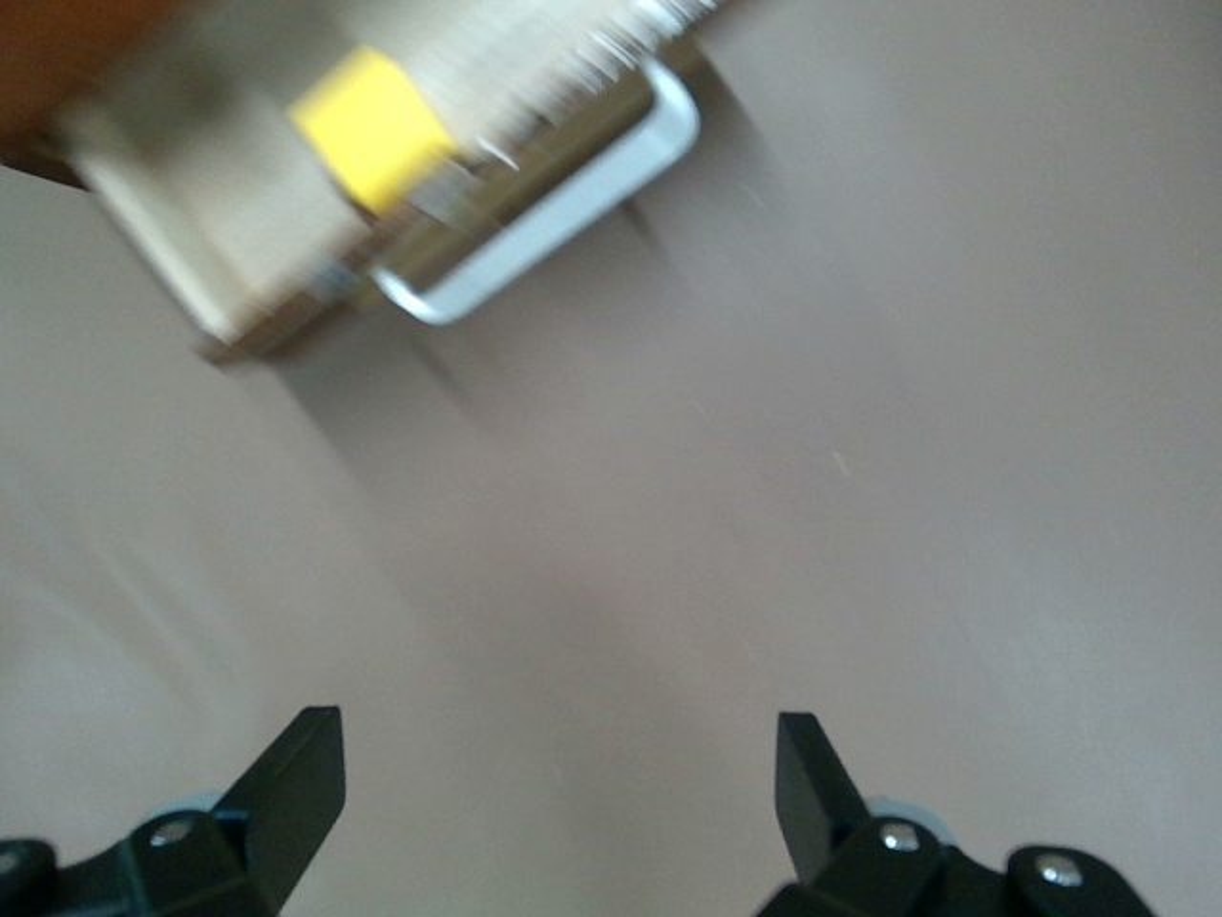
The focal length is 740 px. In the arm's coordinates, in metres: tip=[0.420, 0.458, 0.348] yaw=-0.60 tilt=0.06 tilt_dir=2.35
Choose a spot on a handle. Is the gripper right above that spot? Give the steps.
Handle: pixel (556, 218)
Spot straight below the gripper: (625, 492)
Error right in the picture ≈ -0.025 m
Error up in the picture ≈ 0.153 m
Picture right, in the arm's axes = (cos(yaw), sin(yaw)) = (cos(-0.60), sin(-0.60)) = (0.825, -0.565)
Picture up, in the arm's axes = (-sin(yaw), cos(yaw)) = (0.565, 0.825)
Move = error right · picture right + error up · picture up = -0.025 · (0.825, -0.565) + 0.153 · (0.565, 0.825) = (0.066, 0.140) m
Target = tip + move = (0.420, 0.458) + (0.066, 0.140) = (0.486, 0.598) m
Length of the move = √(0.066² + 0.140²) = 0.155 m
Lined up (within 0.02 m)? 0.155 ≥ 0.02, so no
